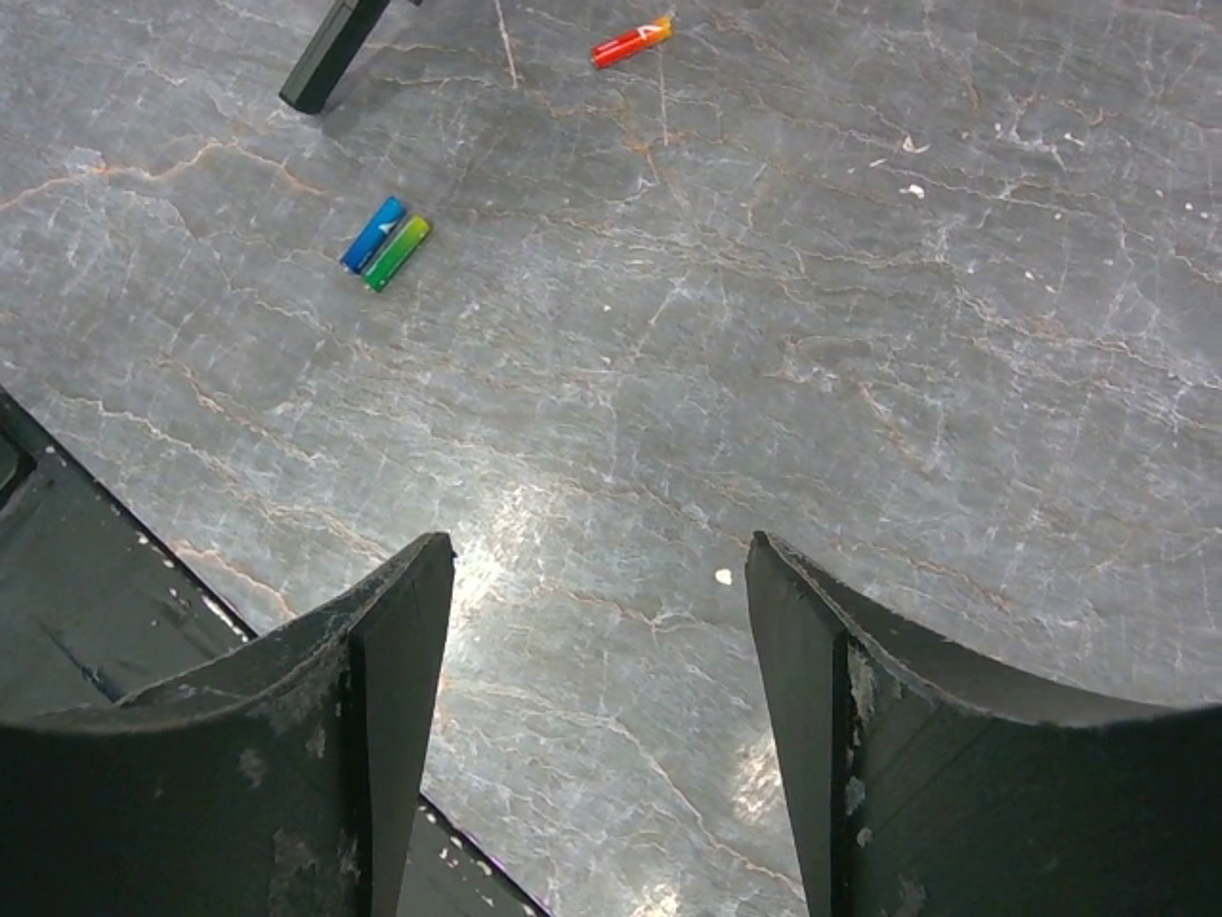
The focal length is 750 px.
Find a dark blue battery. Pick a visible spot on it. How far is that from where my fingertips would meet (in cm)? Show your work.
Where the fingertips would meet: pixel (596, 551), depth ≈ 14.9 cm
Dark blue battery: pixel (392, 211), depth ≈ 37.4 cm
Ahead = object depth - fingertip depth = 37.4 - 14.9 = 22.5 cm
Right of the fingertips ≈ -10.6 cm
Down from the fingertips ≈ -14.3 cm
Total distance = √(ahead² + right² + down²) = √(22.5² + (-10.6)² + (-14.3)²) = 28.7 cm
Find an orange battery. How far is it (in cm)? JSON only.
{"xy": [659, 29], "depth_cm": 37.9}
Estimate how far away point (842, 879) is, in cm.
9.3
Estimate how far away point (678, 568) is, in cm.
32.1
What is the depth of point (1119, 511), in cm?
30.4
